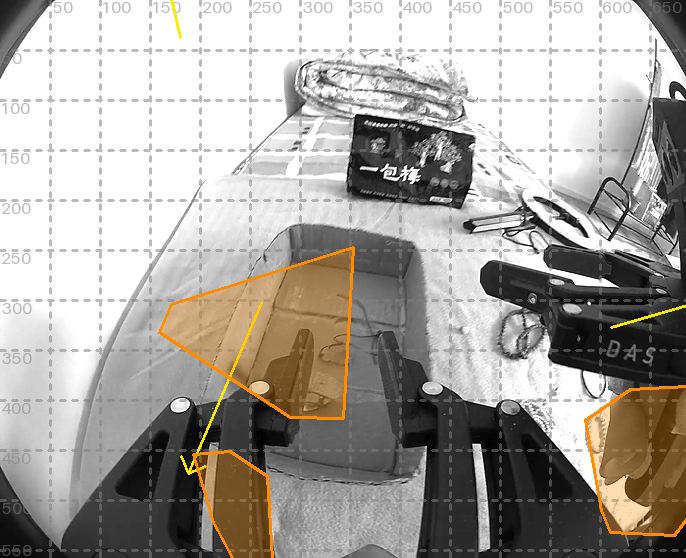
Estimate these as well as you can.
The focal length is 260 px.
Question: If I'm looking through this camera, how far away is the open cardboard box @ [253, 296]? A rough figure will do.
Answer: about 258 millimetres

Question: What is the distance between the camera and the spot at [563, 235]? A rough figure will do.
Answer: about 437 millimetres

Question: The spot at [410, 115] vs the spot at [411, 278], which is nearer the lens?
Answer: the spot at [411, 278]

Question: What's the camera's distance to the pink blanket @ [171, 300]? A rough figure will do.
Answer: about 294 millimetres

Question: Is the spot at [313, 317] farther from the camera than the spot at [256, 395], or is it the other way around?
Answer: the spot at [313, 317]

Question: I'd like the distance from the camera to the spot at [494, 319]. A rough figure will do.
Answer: about 308 millimetres

